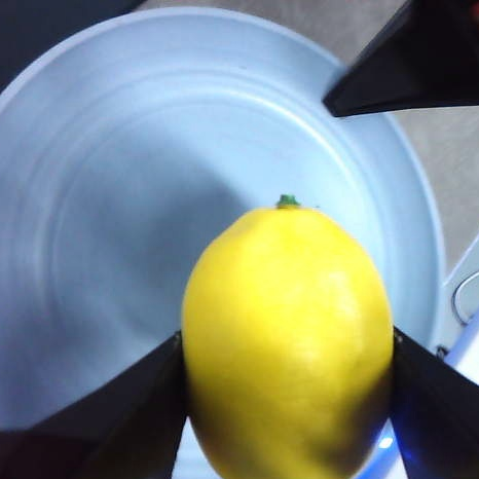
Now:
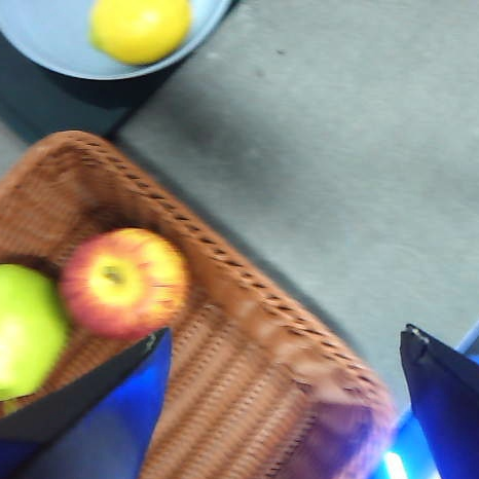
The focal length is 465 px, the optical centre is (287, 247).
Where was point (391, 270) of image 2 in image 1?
hidden
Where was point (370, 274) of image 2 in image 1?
hidden
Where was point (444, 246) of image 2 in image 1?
hidden
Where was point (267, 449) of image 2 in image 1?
out of view
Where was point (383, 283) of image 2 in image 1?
hidden
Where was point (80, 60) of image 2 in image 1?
out of view
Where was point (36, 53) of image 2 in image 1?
out of view
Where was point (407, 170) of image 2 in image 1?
hidden
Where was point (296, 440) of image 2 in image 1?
out of view
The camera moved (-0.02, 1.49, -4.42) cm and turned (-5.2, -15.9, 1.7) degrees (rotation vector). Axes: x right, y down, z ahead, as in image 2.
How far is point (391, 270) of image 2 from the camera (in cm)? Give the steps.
Match in image 1: hidden, so can't triangulate
Depth by eye ≈ 35.7 cm
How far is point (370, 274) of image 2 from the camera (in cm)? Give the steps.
Match in image 1: hidden, so can't triangulate
Depth by eye ≈ 35.7 cm
